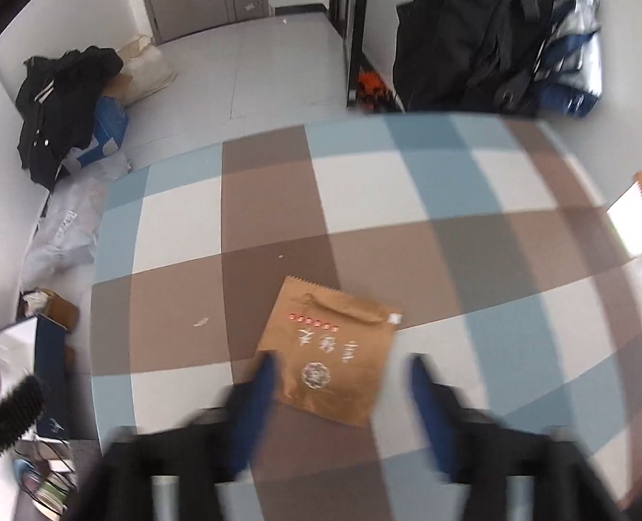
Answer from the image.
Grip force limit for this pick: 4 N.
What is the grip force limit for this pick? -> The grip force limit for this pick is 4 N.
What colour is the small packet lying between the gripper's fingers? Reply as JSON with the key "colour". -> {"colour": "brown"}
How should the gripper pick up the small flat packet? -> Pinch it gently by its edges so that it doesn't get crushed or torn.
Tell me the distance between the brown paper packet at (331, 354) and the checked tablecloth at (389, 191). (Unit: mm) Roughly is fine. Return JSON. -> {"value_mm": 111}
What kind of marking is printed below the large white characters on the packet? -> A round white emblem
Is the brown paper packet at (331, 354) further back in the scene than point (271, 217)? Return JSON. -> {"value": false}
